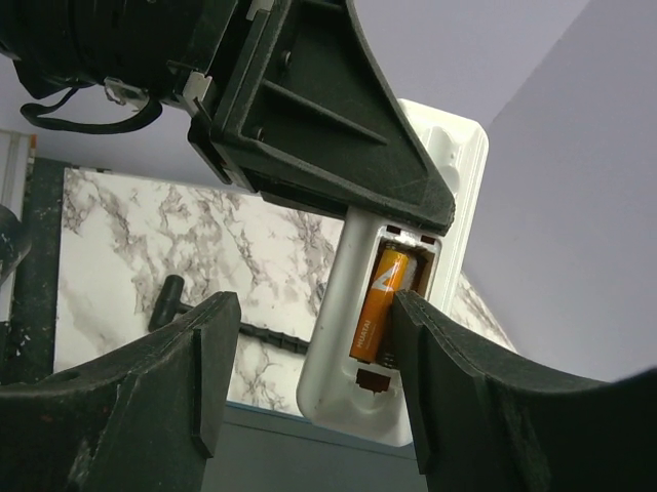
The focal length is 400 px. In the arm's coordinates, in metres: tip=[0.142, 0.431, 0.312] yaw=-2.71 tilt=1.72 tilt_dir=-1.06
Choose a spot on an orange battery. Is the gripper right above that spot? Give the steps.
Orange battery: at (393, 261)
Spot straight below the gripper: (314, 301)
Error right in the image ≈ 0.020 m
Error up in the image ≈ 0.010 m
Image right, in the arm's axes = (cos(yaw), sin(yaw)) = (cos(-2.71), sin(-2.71)) = (-0.908, -0.418)
Image up, in the arm's axes = (-sin(yaw), cos(yaw)) = (0.418, -0.908)
Move = error right · image right + error up · image up = 0.020 · (-0.908, -0.418) + 0.010 · (0.418, -0.908) = (-0.014, -0.017) m
Goal = tip + move = (0.142, 0.431) + (-0.014, -0.017) = (0.128, 0.414) m
Length of the move = √((-0.014)² + (-0.017)²) = 0.022 m
Lined up (within 0.02 m)? 0.022 ≥ 0.02, so no
